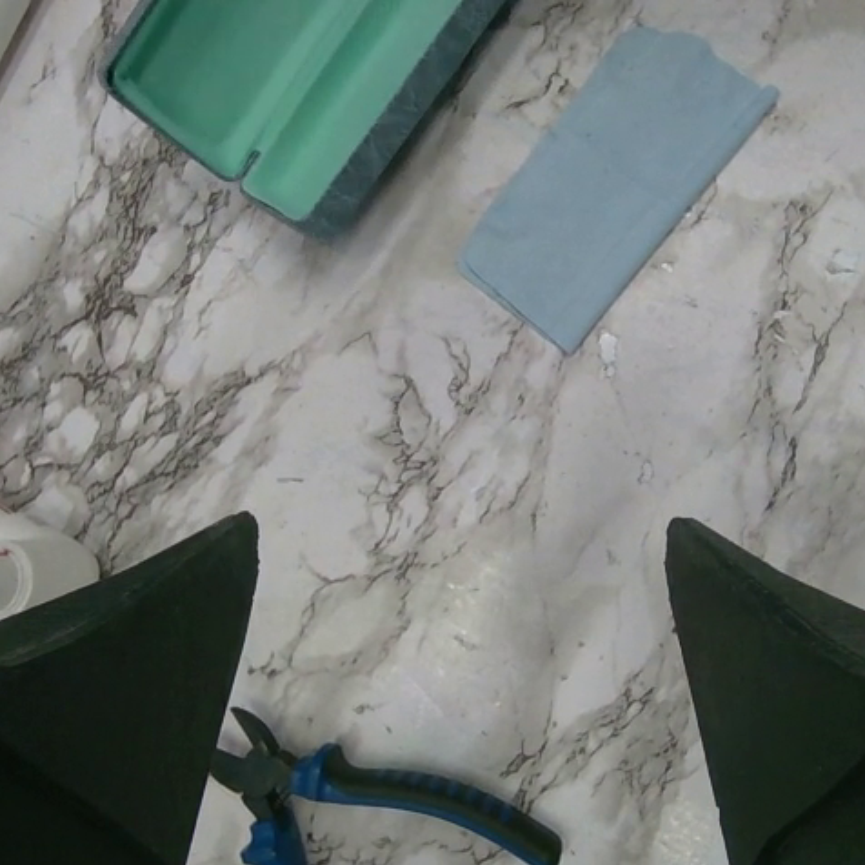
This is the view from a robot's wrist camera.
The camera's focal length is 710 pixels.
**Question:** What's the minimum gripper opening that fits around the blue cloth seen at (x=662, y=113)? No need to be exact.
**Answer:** 0.07 meters

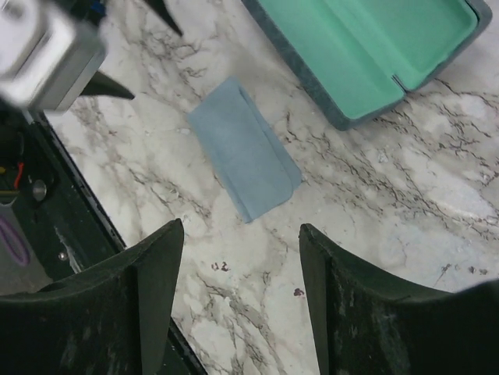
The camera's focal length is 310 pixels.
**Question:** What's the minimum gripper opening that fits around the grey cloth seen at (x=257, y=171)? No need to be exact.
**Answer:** 0.07 meters

